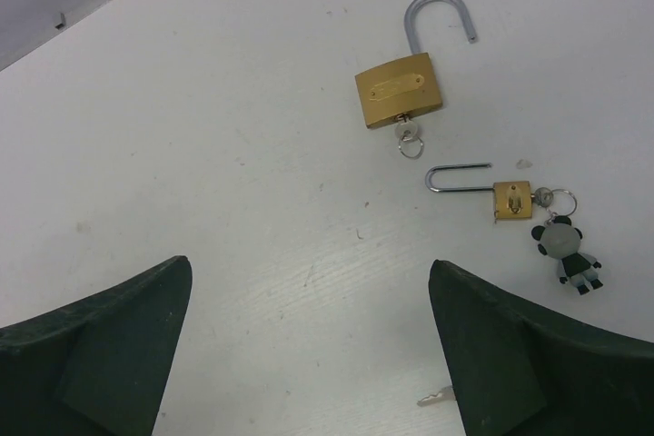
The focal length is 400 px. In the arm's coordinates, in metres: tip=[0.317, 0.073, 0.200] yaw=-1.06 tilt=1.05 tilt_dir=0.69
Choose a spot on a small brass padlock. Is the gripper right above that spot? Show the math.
Small brass padlock: at (512, 198)
Spot straight below the gripper: (381, 271)
Gap right in the image ≈ 0.106 m
Gap up in the image ≈ 0.055 m
Image right, in the arm's axes = (cos(yaw), sin(yaw)) = (cos(-1.06), sin(-1.06)) = (0.489, -0.872)
Image up, in the arm's axes = (-sin(yaw), cos(yaw)) = (0.872, 0.489)
Move = gap right × image right + gap up × image up = 0.106 × (0.489, -0.872) + 0.055 × (0.872, 0.489) = (0.100, -0.066) m
Target = tip + move = (0.317, 0.073) + (0.100, -0.066) = (0.417, 0.007) m
Length of the move = √(0.100² + (-0.066)²) = 0.120 m
Lined up (within 0.02 m)? 0.120 ≥ 0.02, so no
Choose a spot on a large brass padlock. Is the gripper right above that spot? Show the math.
Large brass padlock: at (398, 84)
Spot straight below the gripper: (381, 271)
Gap right in the image ≈ 0.021 m
Gap up in the image ≈ 0.162 m
Image right, in the arm's axes = (cos(yaw), sin(yaw)) = (cos(-1.06), sin(-1.06)) = (0.489, -0.872)
Image up, in the arm's axes = (-sin(yaw), cos(yaw)) = (0.872, 0.489)
Move = gap right × image right + gap up × image up = 0.021 × (0.489, -0.872) + 0.162 × (0.872, 0.489) = (0.152, 0.061) m
Target = tip + move = (0.317, 0.073) + (0.152, 0.061) = (0.469, 0.134) m
Length of the move = √(0.152² + 0.061²) = 0.164 m
Lined up (within 0.02 m)? 0.164 ≥ 0.02, so no
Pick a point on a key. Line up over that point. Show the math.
Key: at (409, 141)
Spot straight below the gripper: (381, 271)
Gap right in the image ≈ 0.027 m
Gap up in the image ≈ 0.114 m
Image right, in the arm's axes = (cos(yaw), sin(yaw)) = (cos(-1.06), sin(-1.06)) = (0.489, -0.872)
Image up, in the arm's axes = (-sin(yaw), cos(yaw)) = (0.872, 0.489)
Move = gap right × image right + gap up × image up = 0.027 × (0.489, -0.872) + 0.114 × (0.872, 0.489) = (0.113, 0.032) m
Target = tip + move = (0.317, 0.073) + (0.113, 0.032) = (0.430, 0.105) m
Length of the move = √(0.113² + 0.032²) = 0.117 m
Lined up already (within 0.02 m)? 0.117 ≥ 0.02, so no
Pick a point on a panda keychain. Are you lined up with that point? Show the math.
Panda keychain: at (570, 250)
Spot straight below the gripper: (381, 271)
Gap right in the image ≈ 0.142 m
Gap up in the image ≈ 0.014 m
Image right, in the arm's axes = (cos(yaw), sin(yaw)) = (cos(-1.06), sin(-1.06)) = (0.489, -0.872)
Image up, in the arm's axes = (-sin(yaw), cos(yaw)) = (0.872, 0.489)
Move = gap right × image right + gap up × image up = 0.142 × (0.489, -0.872) + 0.014 × (0.872, 0.489) = (0.082, -0.117) m
Target = tip + move = (0.317, 0.073) + (0.082, -0.117) = (0.399, -0.044) m
Length of the move = √(0.082² + (-0.117)²) = 0.143 m
Lined up (within 0.02 m)? 0.143 ≥ 0.02, so no
